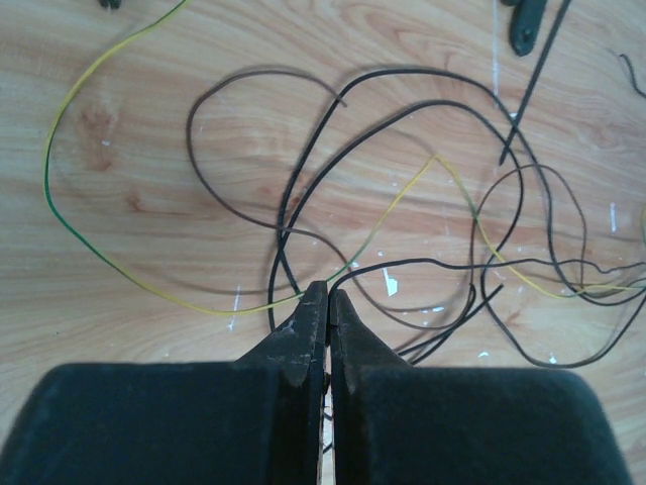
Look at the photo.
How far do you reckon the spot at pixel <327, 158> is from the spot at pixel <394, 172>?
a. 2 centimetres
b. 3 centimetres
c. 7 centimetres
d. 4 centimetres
d
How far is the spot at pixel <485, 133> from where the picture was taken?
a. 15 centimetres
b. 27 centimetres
b
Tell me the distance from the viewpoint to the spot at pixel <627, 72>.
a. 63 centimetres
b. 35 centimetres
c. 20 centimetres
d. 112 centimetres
b
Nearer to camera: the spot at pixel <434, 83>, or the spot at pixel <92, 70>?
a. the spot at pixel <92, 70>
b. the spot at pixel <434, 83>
a
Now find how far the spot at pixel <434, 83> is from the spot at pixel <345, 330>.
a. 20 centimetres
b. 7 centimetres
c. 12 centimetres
a
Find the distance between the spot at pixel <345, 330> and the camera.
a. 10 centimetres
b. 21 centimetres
a
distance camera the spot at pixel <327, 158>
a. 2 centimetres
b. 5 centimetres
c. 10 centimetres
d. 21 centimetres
d
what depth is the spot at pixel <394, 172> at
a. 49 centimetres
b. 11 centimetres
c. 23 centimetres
c
